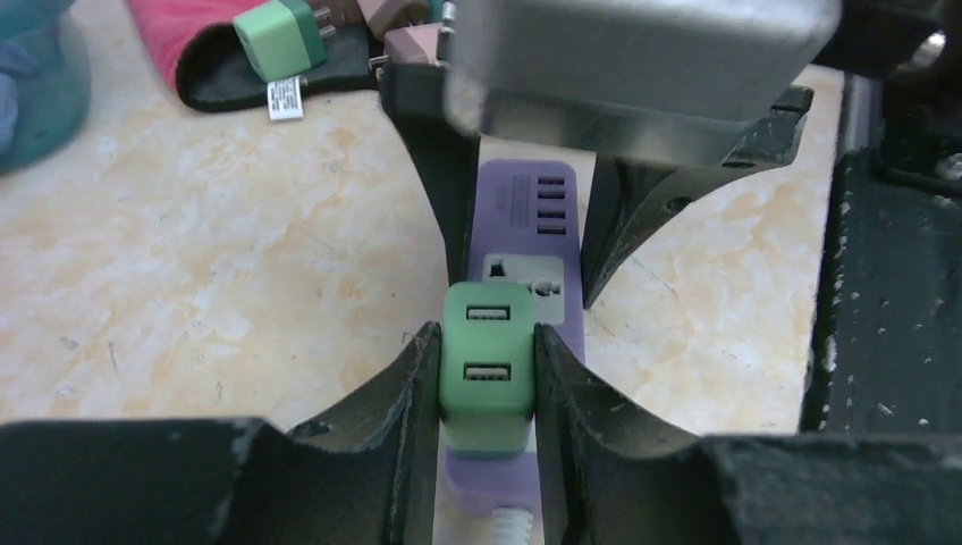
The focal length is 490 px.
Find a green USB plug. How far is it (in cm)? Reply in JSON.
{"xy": [486, 394], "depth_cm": 12.3}
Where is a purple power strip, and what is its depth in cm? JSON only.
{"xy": [525, 199], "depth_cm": 22.2}
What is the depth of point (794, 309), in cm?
23.1
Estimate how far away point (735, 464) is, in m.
0.032
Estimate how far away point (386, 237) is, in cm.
25.8
